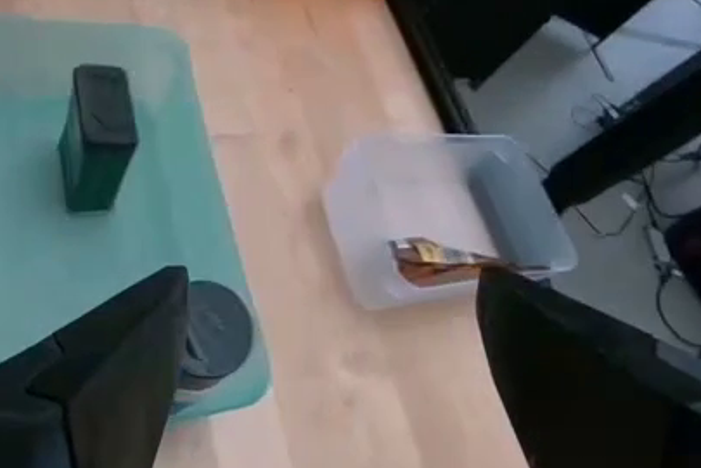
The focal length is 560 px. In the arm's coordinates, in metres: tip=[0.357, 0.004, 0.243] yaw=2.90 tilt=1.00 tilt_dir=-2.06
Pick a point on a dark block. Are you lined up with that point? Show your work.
Dark block: at (97, 143)
Going straight down, the gripper lands at: (134, 465)
Error right in the image ≈ -0.053 m
Error up in the image ≈ 0.145 m
Image right, in the arm's axes = (cos(yaw), sin(yaw)) = (cos(2.90), sin(2.90)) = (-0.971, 0.239)
Image up, in the arm's axes = (-sin(yaw), cos(yaw)) = (-0.239, -0.971)
Move = error right · image right + error up · image up = -0.053 · (-0.971, 0.239) + 0.145 · (-0.239, -0.971) = (0.017, -0.153) m
Goal = tip + move = (0.357, 0.004) + (0.017, -0.153) = (0.374, -0.149) m
Distance to move = √(0.017² + (-0.153)²) = 0.154 m
Lined up (within 0.02 m)? 0.154 ≥ 0.02, so no
